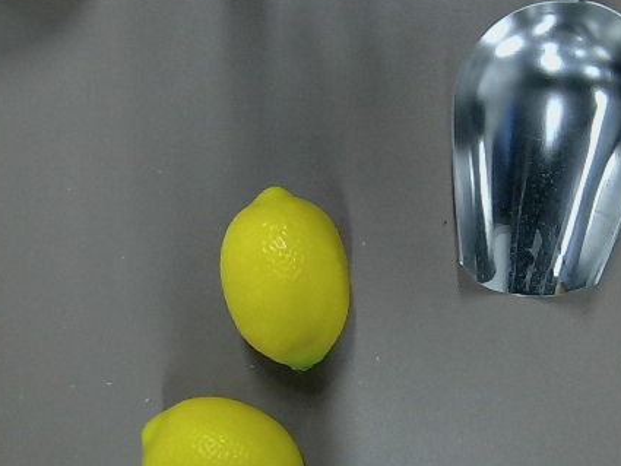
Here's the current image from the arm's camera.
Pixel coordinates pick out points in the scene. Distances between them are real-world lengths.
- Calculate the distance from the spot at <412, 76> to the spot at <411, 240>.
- Around 9.1 cm
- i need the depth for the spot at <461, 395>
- Around 36.7 cm
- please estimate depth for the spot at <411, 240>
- Around 37.3 cm
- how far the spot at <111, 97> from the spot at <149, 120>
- Around 2.8 cm
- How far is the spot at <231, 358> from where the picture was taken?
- Around 38.4 cm
